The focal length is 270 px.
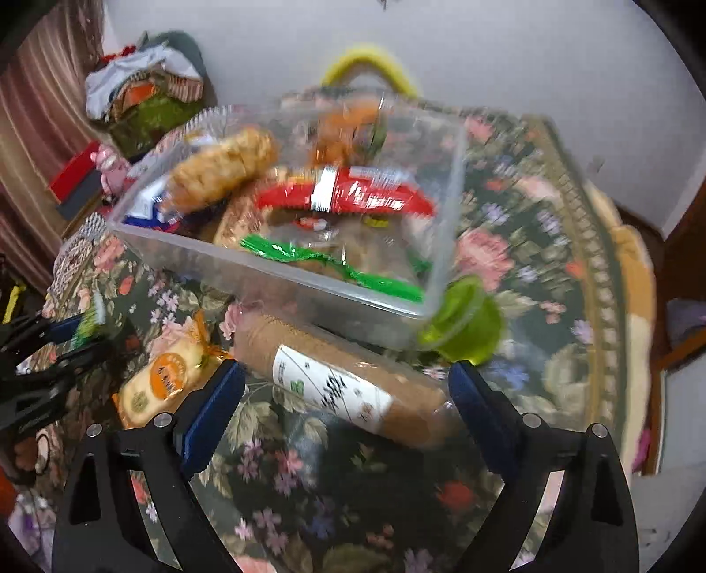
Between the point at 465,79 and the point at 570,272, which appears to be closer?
the point at 570,272

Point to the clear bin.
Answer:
(247, 265)

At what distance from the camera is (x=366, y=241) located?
0.124 metres

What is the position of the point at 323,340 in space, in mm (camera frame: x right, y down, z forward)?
(-10, 23, 131)

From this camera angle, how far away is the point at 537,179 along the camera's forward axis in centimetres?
24.1

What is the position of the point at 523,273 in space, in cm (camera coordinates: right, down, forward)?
(13.5, -1.4, 17.4)

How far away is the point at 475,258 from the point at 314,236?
0.129m

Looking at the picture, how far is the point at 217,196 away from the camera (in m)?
0.147

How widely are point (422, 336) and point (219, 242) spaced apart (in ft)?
0.407

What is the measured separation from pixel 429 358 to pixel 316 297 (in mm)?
82

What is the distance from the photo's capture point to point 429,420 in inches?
4.33

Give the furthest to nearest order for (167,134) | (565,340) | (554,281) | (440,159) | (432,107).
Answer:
(167,134) → (432,107) → (440,159) → (554,281) → (565,340)

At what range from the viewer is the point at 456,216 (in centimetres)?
11.5

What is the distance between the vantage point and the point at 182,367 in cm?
13.8

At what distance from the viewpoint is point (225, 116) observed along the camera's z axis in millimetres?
215

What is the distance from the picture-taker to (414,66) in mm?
873

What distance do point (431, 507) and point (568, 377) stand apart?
0.116 metres

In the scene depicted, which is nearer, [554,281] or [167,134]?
[554,281]
